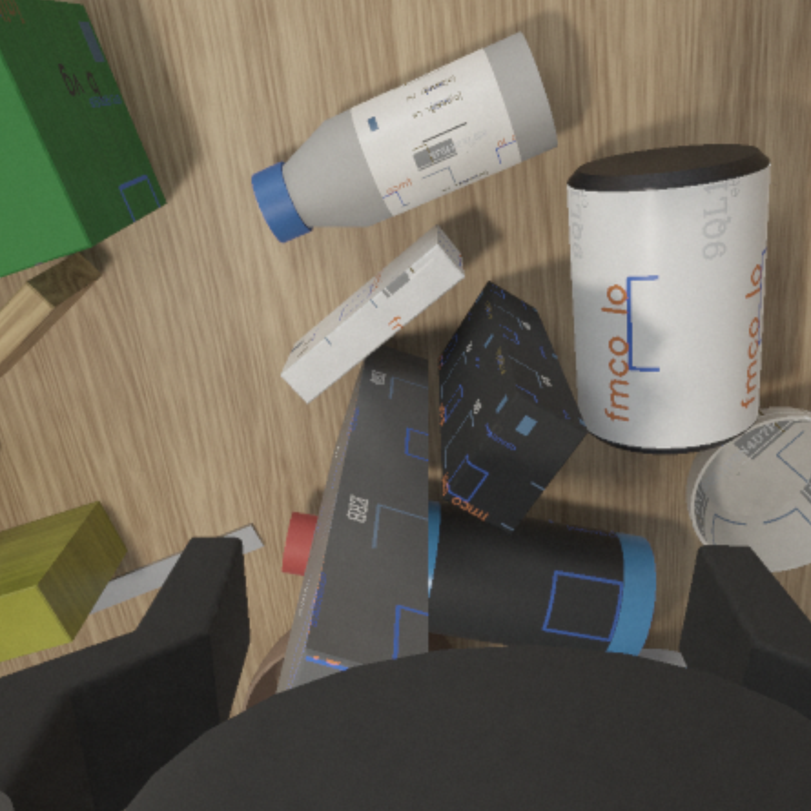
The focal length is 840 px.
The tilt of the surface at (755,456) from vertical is 90°.
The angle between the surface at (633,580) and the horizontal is 49°.
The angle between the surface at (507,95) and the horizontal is 12°.
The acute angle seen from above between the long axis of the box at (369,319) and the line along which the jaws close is 41°.
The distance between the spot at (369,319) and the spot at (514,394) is 4.2 inches.
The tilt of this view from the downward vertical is 22°.
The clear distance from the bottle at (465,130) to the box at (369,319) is 0.5 inches.
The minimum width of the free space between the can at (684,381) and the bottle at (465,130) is 0.5 inches.
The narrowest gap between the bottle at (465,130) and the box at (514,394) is 1.8 inches.
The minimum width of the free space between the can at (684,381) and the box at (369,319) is 1.7 inches.
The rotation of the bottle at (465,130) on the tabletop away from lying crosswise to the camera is 22°.
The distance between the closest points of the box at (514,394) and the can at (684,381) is 0.5 inches.
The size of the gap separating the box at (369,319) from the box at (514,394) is 0.7 inches.
